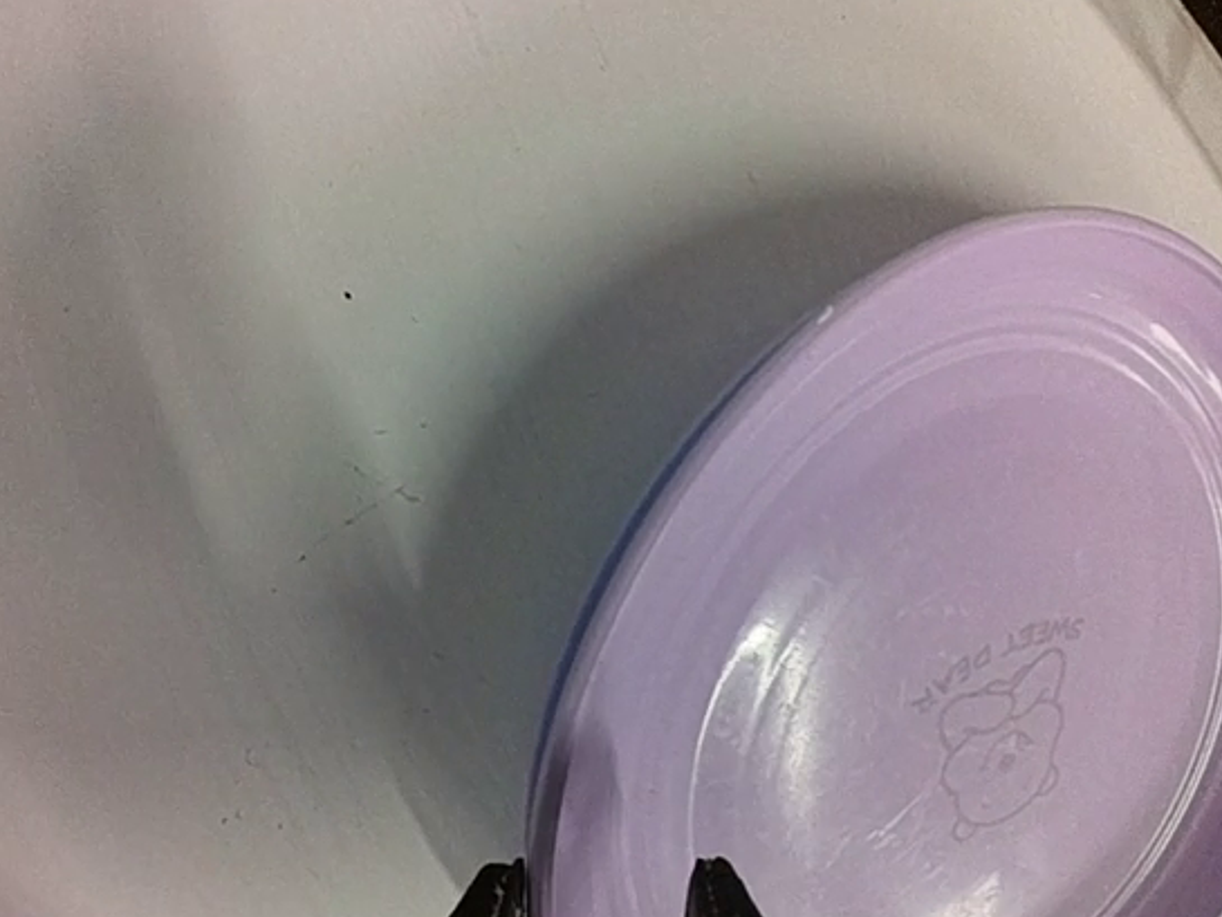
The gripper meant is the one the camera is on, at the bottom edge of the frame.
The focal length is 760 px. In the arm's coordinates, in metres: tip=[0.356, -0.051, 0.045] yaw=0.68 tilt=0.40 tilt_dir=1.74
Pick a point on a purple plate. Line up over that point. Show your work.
Purple plate: pixel (954, 642)
Going straight down, the gripper lands at: (583, 846)
Offset right in the image ≈ 0.070 m
Offset up in the image ≈ 0.024 m
Image right, in the arm's axes = (cos(yaw), sin(yaw)) = (cos(0.68), sin(0.68)) = (0.778, 0.629)
Image up, in the arm's axes = (-sin(yaw), cos(yaw)) = (-0.629, 0.778)
Move = offset right · image right + offset up · image up = 0.070 · (0.778, 0.629) + 0.024 · (-0.629, 0.778) = (0.039, 0.063) m
New position = tip + move = (0.356, -0.051) + (0.039, 0.063) = (0.395, 0.012) m
Distance to move = √(0.039² + 0.063²) = 0.074 m
Lined up already (within 0.02 m)? 0.074 ≥ 0.02, so no
